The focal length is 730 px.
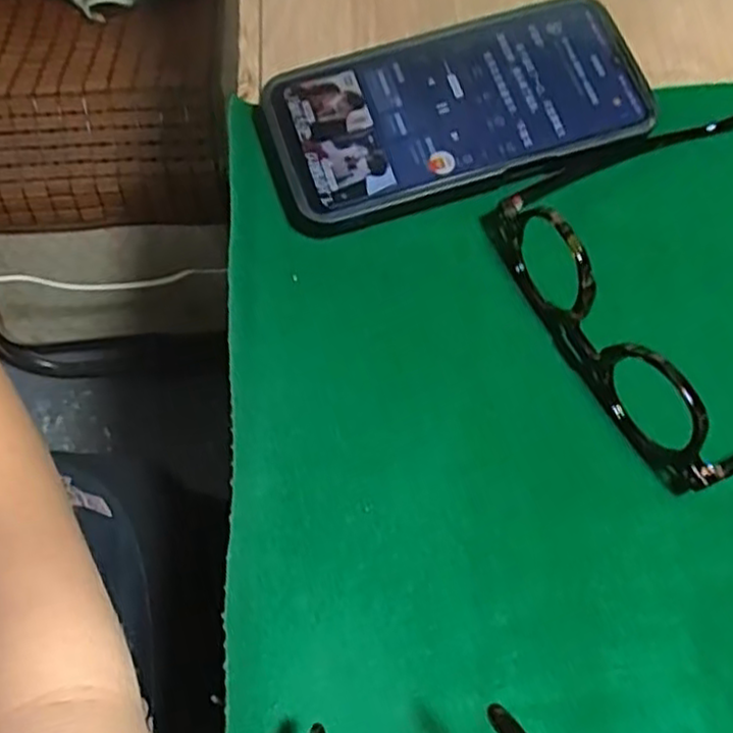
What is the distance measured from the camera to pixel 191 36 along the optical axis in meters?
0.819

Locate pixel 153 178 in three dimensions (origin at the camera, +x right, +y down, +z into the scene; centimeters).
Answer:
(-24.5, -21.5, 83.3)

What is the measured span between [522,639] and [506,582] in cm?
2.0

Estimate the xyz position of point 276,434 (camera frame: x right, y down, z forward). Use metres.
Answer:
(-0.036, 0.027, 0.287)

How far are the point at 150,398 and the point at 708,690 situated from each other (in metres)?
0.944

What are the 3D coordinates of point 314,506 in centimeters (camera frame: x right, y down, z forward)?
(-2.0, 5.4, 27.9)

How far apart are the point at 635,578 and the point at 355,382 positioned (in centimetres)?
13.0

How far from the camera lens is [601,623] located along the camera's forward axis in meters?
0.264

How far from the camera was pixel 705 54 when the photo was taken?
36.2cm

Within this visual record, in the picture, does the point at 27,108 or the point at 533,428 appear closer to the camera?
the point at 533,428

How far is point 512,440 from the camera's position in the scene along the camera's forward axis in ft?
0.957

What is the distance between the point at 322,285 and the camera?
0.311 meters

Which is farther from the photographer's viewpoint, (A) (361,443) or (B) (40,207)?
(B) (40,207)

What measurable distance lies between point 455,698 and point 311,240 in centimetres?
19.0

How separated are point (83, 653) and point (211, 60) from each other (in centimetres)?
70.8

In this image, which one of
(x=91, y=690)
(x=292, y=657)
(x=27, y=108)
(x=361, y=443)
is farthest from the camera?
(x=27, y=108)

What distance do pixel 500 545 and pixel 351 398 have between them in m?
0.082

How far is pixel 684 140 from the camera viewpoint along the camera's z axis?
0.331m

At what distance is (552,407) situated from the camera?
0.970 ft

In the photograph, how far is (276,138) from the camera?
0.321m

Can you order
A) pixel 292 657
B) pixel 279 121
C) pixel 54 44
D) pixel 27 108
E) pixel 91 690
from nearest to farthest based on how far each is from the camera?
pixel 91 690 → pixel 292 657 → pixel 279 121 → pixel 27 108 → pixel 54 44

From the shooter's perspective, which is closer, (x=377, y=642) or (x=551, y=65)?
(x=377, y=642)

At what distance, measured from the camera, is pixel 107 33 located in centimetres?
88.2
